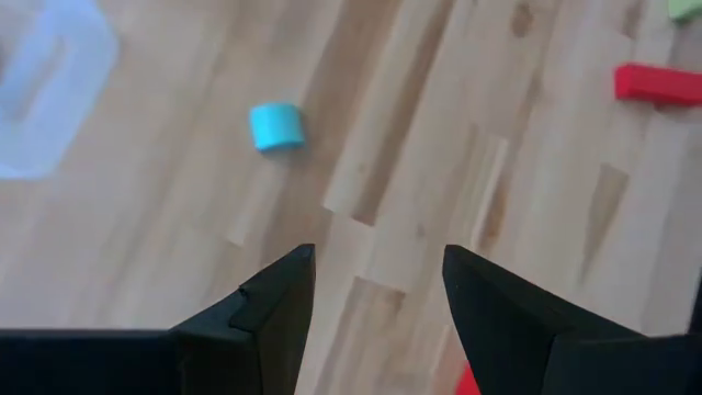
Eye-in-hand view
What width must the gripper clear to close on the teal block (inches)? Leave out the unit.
1.5
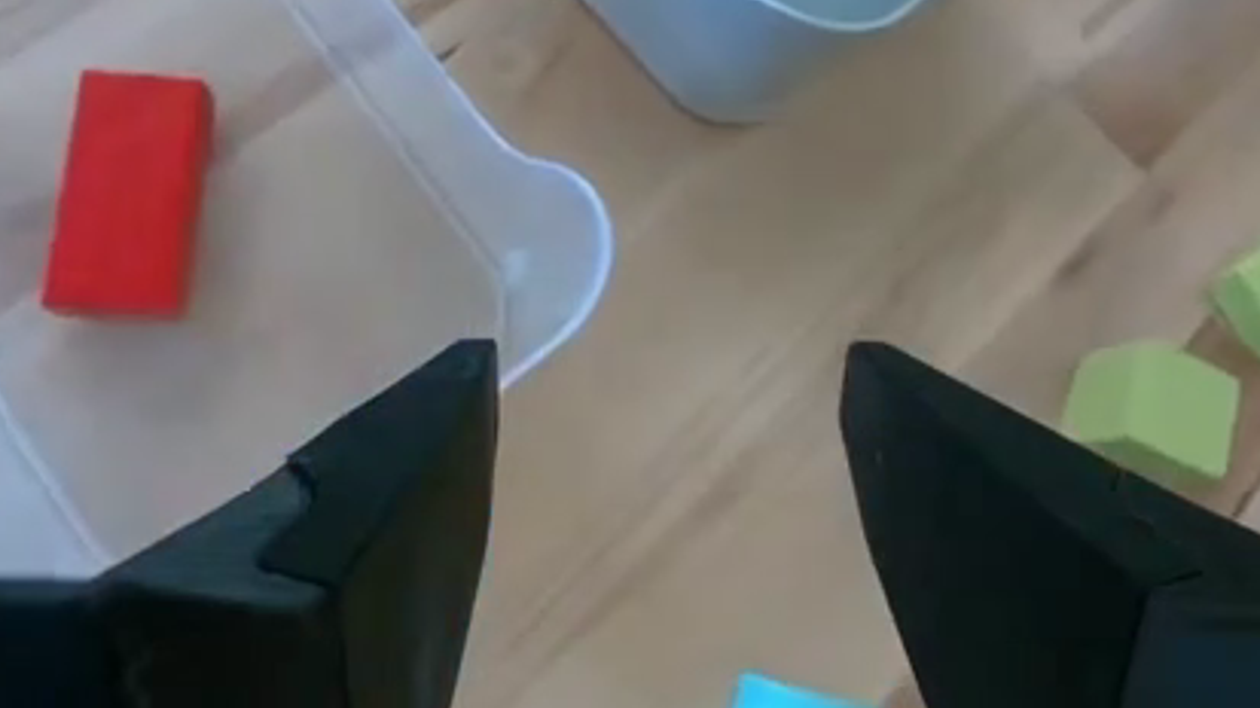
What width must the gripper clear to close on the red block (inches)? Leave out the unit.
1.3
